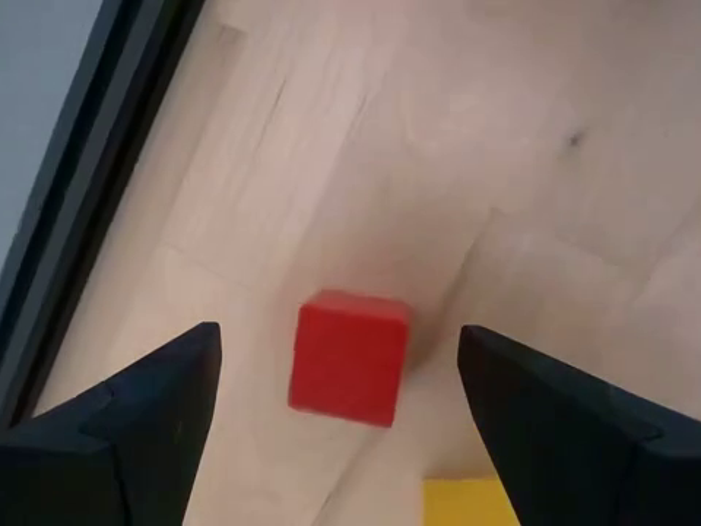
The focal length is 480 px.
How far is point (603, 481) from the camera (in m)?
0.07
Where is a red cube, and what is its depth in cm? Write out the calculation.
Pixel: (349, 358)
Opposite edges: (294, 347), (403, 366)
Size in the image = √((403 - 294)² + (366 - 347)²) = 111 px
Actual size ≈ 2.8 cm
Depth = focal length · actual size / size in the image = 480 · 2.8 / 111 = 12.1 cm
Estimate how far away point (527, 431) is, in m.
0.08
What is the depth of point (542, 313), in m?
0.14
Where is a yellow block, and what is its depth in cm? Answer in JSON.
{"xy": [469, 501], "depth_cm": 14.0}
